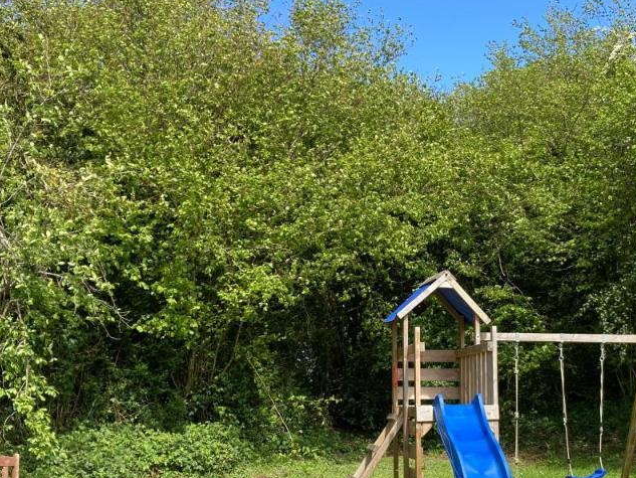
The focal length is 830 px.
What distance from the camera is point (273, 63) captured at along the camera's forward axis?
59.9ft

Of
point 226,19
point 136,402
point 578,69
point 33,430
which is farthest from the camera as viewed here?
point 578,69

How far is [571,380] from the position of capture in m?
21.5

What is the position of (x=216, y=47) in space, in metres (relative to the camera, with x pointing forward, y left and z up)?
(17.45, 2.01, 3.85)

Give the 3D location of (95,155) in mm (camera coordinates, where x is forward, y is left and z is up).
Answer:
(15046, 3786, 1421)

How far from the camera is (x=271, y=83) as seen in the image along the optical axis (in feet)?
59.7

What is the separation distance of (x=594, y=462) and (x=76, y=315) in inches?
398

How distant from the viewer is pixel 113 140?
14695 millimetres

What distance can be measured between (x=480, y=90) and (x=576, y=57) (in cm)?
352

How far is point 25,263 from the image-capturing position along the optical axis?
12554mm

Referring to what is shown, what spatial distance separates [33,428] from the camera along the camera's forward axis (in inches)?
475

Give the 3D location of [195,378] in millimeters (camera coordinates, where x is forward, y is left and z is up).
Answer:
(16193, 2317, -2685)

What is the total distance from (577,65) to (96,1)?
13514mm

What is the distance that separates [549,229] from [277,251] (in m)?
6.74

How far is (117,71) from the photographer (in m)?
15.6

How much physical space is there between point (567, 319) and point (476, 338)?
9.48 meters

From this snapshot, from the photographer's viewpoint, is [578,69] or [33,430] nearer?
[33,430]

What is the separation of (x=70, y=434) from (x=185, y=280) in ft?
10.0

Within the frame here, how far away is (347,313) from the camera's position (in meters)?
19.7

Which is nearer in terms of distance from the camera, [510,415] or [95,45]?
[95,45]

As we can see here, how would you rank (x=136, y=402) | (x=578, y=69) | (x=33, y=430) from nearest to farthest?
(x=33, y=430), (x=136, y=402), (x=578, y=69)

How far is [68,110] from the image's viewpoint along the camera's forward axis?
14.9 metres

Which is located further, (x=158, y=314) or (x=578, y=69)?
(x=578, y=69)
